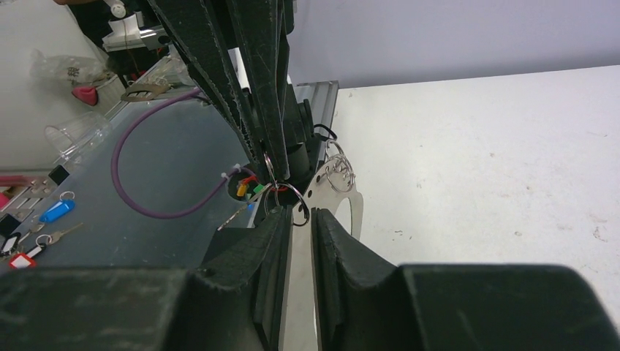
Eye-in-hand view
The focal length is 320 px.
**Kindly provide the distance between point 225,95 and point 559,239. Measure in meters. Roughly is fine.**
About 0.39 meters apart.

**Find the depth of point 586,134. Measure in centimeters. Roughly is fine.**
Estimated at 45 centimeters.

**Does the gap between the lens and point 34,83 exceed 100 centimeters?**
Yes.

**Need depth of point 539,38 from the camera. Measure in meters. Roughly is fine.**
The depth is 0.56 meters.

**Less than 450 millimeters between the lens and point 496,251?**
Yes.

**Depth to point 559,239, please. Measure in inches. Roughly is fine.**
Close to 13 inches.

